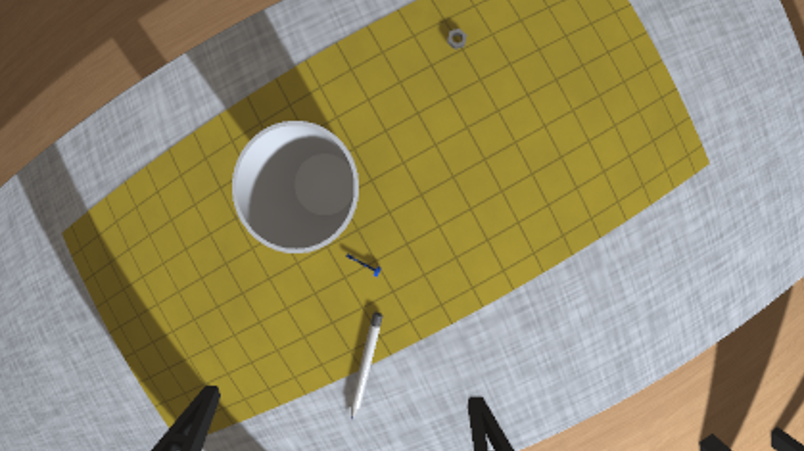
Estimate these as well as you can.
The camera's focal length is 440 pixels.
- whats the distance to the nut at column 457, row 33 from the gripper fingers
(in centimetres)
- 33.7 centimetres
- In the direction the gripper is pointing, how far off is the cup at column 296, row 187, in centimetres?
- 26.8 centimetres
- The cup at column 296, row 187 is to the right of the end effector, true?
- no
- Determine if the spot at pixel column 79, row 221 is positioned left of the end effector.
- yes
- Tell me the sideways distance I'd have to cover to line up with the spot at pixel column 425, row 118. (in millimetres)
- right 43 millimetres
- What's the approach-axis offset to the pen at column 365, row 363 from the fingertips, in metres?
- 0.203 metres
